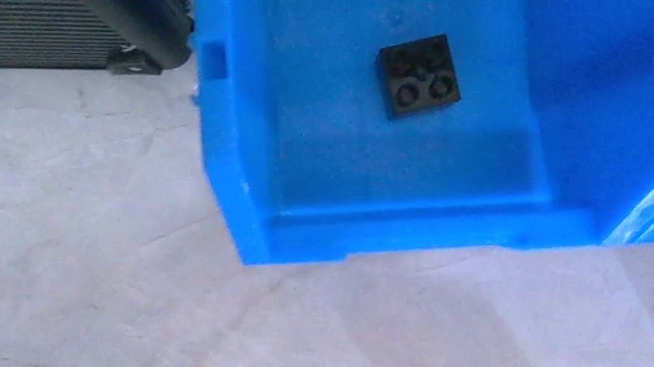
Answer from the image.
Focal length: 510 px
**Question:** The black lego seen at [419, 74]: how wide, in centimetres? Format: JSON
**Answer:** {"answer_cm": 3}

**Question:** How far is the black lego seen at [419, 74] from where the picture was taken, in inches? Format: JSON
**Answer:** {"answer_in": 9}

